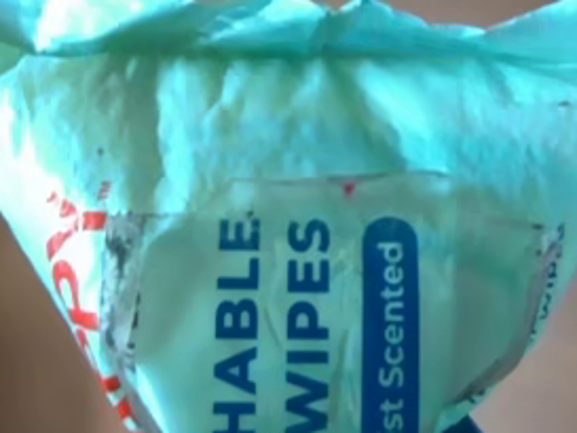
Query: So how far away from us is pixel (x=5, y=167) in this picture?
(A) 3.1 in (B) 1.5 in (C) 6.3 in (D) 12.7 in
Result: (A)
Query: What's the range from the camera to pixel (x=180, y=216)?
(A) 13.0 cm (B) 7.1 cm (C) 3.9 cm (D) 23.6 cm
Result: (B)
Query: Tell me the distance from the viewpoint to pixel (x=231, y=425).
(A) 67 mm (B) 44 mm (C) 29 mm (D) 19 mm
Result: (A)
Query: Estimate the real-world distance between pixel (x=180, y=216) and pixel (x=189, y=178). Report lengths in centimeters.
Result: 0.5 cm
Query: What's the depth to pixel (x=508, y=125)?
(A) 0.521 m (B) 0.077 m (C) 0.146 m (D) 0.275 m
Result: (B)
